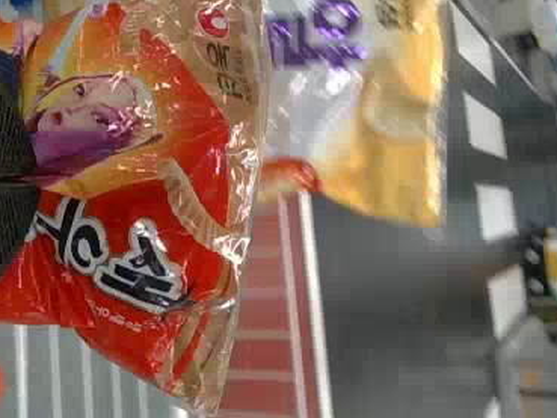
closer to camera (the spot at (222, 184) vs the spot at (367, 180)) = spot at (222, 184)
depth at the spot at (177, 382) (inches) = 6.9
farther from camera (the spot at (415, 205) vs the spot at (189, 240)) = spot at (415, 205)
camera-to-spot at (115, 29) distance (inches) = 6.8
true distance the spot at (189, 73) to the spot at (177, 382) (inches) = 3.6
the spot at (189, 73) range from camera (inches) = 6.8
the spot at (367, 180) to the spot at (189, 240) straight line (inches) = 6.3
